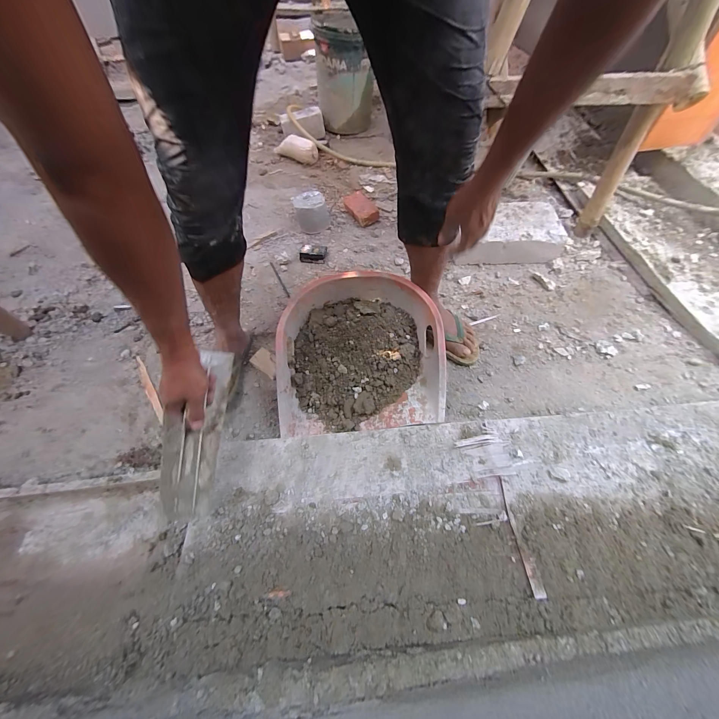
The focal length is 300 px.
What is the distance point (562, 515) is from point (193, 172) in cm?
84.3

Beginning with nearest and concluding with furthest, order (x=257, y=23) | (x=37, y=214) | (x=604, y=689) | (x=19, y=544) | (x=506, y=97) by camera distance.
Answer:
(x=604, y=689) < (x=257, y=23) < (x=19, y=544) < (x=506, y=97) < (x=37, y=214)

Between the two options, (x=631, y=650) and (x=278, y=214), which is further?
(x=278, y=214)

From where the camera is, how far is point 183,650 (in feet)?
1.566

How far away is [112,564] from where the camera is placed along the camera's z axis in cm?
57.6

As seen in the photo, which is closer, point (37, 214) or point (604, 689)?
point (604, 689)

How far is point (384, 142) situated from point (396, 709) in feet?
6.270

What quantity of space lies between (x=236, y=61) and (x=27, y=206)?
5.029 ft

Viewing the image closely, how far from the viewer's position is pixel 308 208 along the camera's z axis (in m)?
1.127

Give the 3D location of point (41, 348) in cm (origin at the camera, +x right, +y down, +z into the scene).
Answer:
(-93.9, -3.3, 89.0)

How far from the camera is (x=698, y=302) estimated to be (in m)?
0.863

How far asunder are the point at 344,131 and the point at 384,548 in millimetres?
1809

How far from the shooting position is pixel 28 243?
1.172 m

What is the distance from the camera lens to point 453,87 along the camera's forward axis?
43.0cm

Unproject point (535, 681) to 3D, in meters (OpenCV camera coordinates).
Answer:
(0.224, 0.411, 0.385)

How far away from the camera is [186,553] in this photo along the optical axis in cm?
55.7

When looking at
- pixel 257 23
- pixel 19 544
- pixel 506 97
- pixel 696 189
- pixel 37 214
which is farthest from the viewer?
pixel 37 214

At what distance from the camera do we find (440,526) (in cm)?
55.7

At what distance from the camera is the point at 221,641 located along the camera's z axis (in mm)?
484

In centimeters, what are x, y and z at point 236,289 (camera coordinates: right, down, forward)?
(-28.4, -16.2, 69.3)

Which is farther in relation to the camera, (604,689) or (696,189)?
(696,189)

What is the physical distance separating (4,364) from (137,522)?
674 millimetres

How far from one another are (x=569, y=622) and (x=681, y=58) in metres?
1.247
